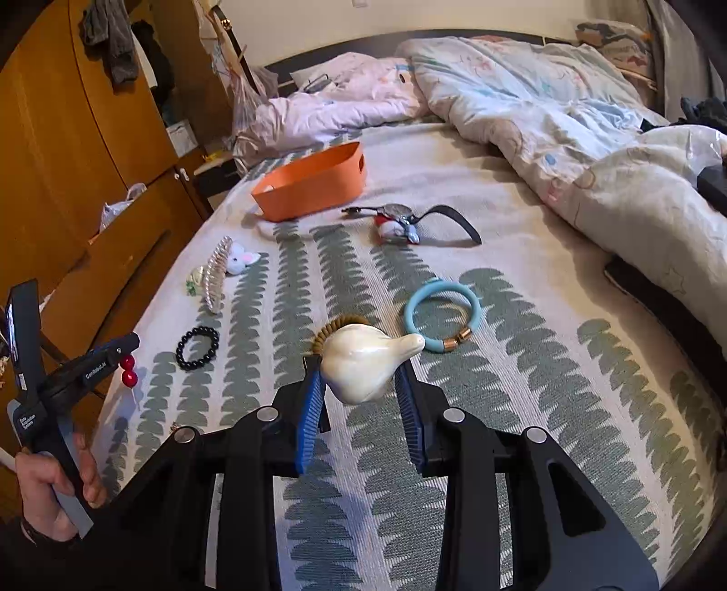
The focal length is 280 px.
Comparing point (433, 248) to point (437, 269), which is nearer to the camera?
point (437, 269)

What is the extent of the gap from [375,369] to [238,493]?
0.221 ft

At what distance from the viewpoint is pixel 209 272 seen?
341 mm

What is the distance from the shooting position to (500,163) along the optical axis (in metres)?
0.407

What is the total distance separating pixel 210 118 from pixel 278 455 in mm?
1980

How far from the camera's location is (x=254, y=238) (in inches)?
17.65

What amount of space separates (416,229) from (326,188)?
16.5cm

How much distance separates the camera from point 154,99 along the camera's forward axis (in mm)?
956

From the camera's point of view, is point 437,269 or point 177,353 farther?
point 177,353

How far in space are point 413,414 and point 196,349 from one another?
0.305 metres

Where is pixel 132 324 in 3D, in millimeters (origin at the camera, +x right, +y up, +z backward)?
(-878, -124, -825)

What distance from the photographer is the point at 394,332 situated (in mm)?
221

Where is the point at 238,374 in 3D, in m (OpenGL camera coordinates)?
(-0.119, -0.082, -0.253)

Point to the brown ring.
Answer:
[333, 329]

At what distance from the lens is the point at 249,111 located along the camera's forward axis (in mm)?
1064

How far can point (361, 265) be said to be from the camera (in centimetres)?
31.2

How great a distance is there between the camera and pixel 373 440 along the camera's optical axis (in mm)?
166

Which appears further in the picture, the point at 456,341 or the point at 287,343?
the point at 287,343
